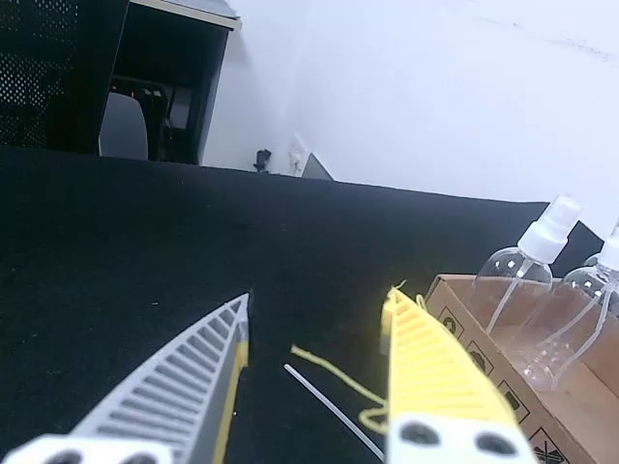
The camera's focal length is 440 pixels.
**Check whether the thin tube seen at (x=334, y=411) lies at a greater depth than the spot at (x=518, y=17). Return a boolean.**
False

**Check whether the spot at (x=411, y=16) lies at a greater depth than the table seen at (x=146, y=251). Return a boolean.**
True

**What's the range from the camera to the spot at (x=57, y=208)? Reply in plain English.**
From the lens, the spot at (x=57, y=208) is about 35.3 cm away.

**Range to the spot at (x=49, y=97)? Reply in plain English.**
The camera is separated from the spot at (x=49, y=97) by 43.5 cm.

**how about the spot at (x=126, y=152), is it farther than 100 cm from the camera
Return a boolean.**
False

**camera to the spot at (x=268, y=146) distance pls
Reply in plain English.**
The estimated depth of the spot at (x=268, y=146) from the camera is 209.9 cm.

